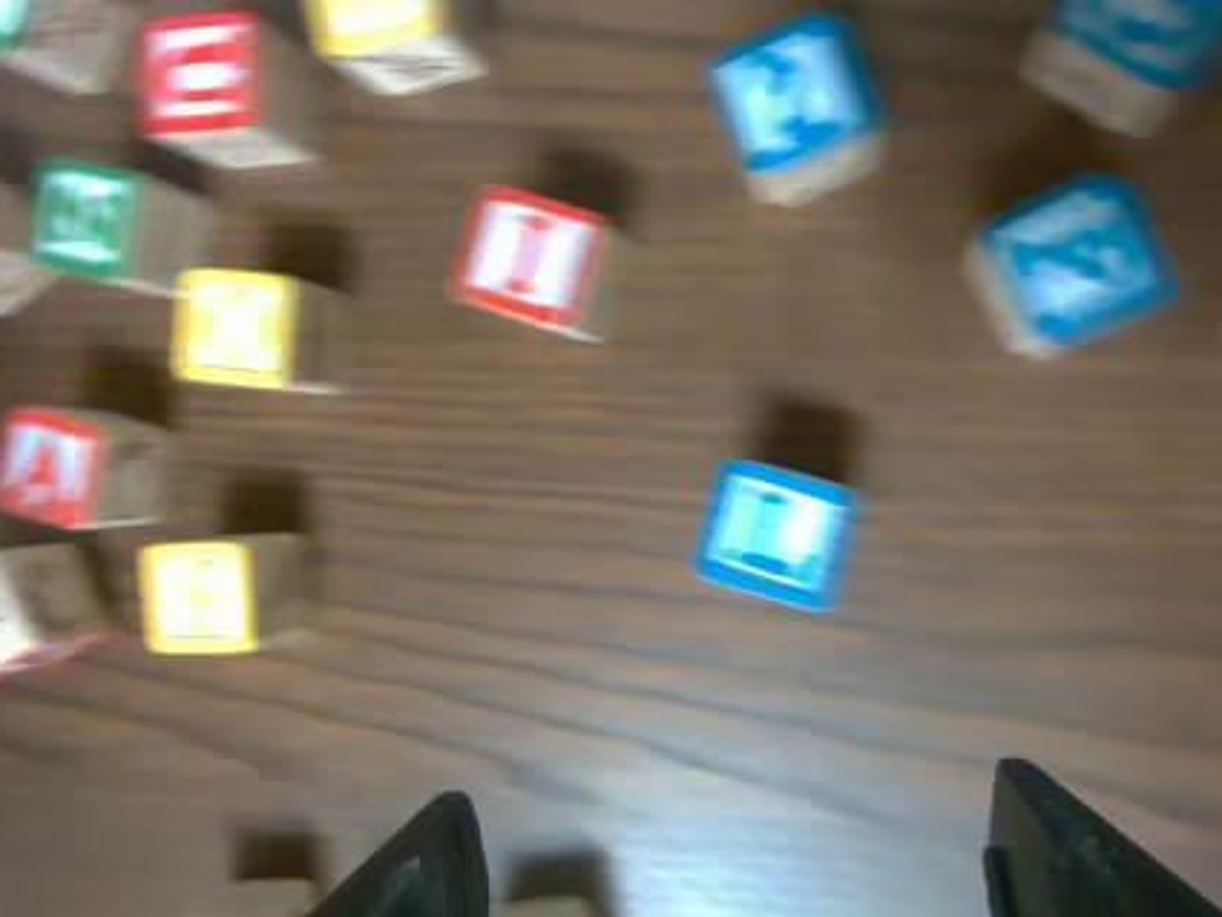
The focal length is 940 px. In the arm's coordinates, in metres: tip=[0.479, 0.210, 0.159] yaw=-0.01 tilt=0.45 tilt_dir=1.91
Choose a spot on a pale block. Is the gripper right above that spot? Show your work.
Pale block: at (12, 613)
Where the gripper would land: (809, 636)
Gap right in the picture: about -0.222 m
Gap up in the picture: about 0.003 m
Picture right, in the arm's axes = (cos(yaw), sin(yaw)) = (cos(-0.01), sin(-0.01)) = (1.000, -0.010)
Picture up, in the arm's axes = (-sin(yaw), cos(yaw)) = (0.010, 1.000)
Move = gap right * picture right + gap up * picture up = -0.222 * (1.000, -0.010) + 0.003 * (0.010, 1.000) = (-0.222, 0.005) m
Goal = tip + move = (0.479, 0.210) + (-0.222, 0.005) = (0.257, 0.215) m
Distance to move = sqrt((-0.222)^2 + 0.005^2) = 0.222 m
Lined up (within 0.02 m)? 0.222 >= 0.02, so no
